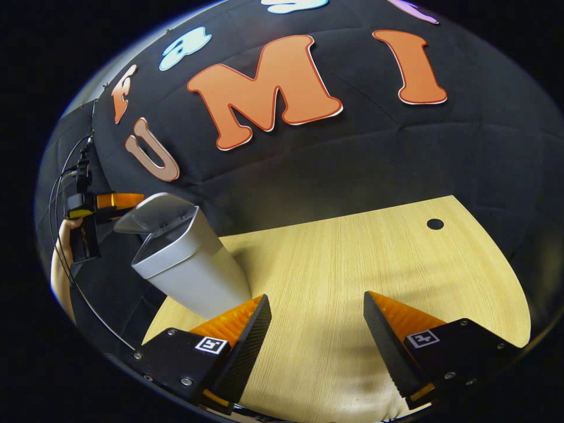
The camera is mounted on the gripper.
Operator: Using depth, how far is pixel (271, 167) from pixel (429, 195)? A rough figure will do. Tell me briefly.
Robot: Somewhere around 52cm.
Operator: quick check: pixel (388, 335) or pixel (269, 201) closer to cam? Tell me briefly.
Robot: That's pixel (388, 335).
Operator: From this vantage point, how far off is pixel (271, 167)? A rough figure will do. Tell me briefly.
Robot: That's 53cm.
Operator: How much distance lies between pixel (226, 108) and pixel (269, 201), point to point? A rough figure will do. Tell me briefly.
Robot: It comes to 36cm.
Operator: What is the Euclidean distance between pixel (267, 259) and pixel (388, 335)? A rough figure will do. Tell me briefly.
Robot: Estimated: 55cm.
Operator: Which one is closer to the lens, pixel (267, 259) or pixel (226, 108), in this image? Tell me briefly.
Robot: Pixel (226, 108), by the look of it.
